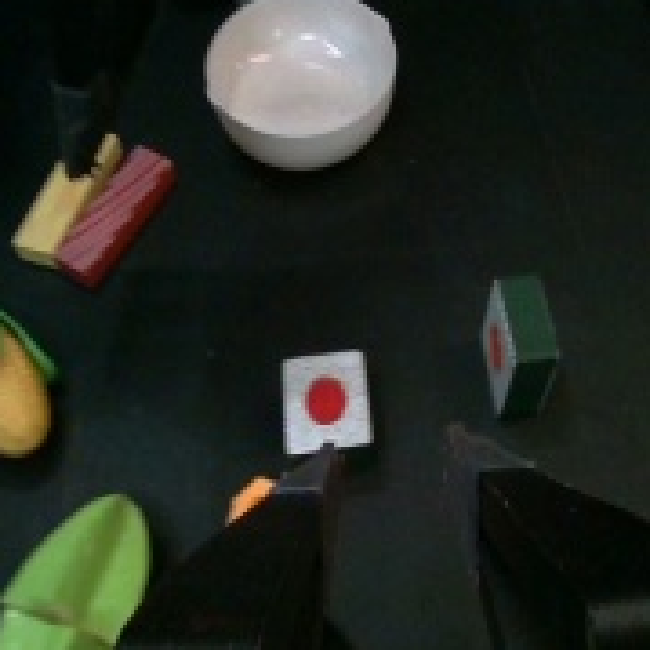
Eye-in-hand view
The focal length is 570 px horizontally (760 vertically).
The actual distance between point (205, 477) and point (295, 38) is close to 25.8 cm.
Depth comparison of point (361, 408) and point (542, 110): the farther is point (542, 110).
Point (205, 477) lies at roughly 29.1 cm from the camera.
